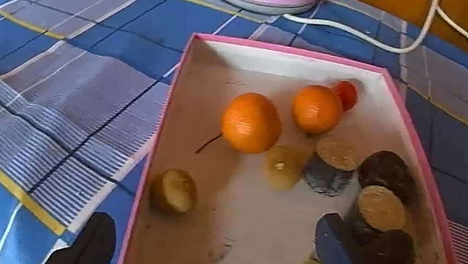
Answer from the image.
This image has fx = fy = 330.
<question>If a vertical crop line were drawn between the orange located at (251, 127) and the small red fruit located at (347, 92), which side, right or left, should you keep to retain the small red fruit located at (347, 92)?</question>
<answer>right</answer>
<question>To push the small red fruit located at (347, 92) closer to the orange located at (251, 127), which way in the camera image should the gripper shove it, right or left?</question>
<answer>left</answer>
